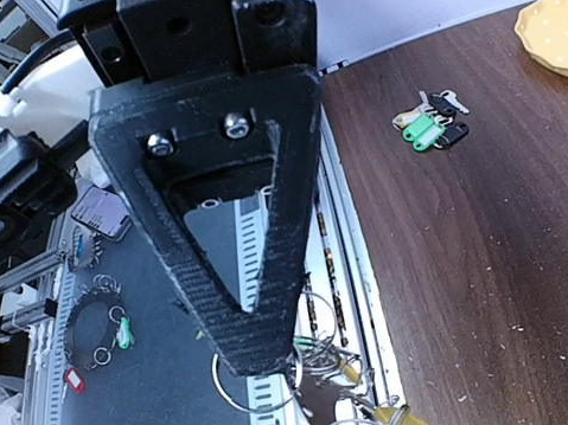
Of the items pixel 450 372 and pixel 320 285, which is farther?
pixel 320 285

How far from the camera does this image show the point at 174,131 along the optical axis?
0.101 m

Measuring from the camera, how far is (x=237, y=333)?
0.093 metres

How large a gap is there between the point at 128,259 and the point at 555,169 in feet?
1.959

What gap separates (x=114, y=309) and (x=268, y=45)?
1.795 ft

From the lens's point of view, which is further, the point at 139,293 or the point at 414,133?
the point at 139,293

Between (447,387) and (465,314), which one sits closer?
(447,387)

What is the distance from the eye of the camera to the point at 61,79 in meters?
0.114

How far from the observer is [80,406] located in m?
0.481

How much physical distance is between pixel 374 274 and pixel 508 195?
173 mm

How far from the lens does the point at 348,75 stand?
1.991 ft

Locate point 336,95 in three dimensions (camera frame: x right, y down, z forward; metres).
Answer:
(0.079, -0.178, 0.592)

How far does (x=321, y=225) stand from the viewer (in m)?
0.479

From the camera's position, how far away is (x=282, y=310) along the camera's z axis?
0.095 m

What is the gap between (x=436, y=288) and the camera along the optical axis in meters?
0.379

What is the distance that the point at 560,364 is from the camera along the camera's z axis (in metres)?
0.286

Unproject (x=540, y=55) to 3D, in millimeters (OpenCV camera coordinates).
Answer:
(353, -221, 451)

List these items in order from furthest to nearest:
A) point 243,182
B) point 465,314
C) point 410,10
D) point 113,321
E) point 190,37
point 410,10 > point 113,321 > point 465,314 > point 243,182 > point 190,37

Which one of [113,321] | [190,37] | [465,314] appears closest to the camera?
[190,37]

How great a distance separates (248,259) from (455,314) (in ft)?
0.834

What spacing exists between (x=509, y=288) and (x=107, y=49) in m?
0.383

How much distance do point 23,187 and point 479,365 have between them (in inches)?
14.51

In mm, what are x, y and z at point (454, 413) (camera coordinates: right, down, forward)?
(155, 179, 308)
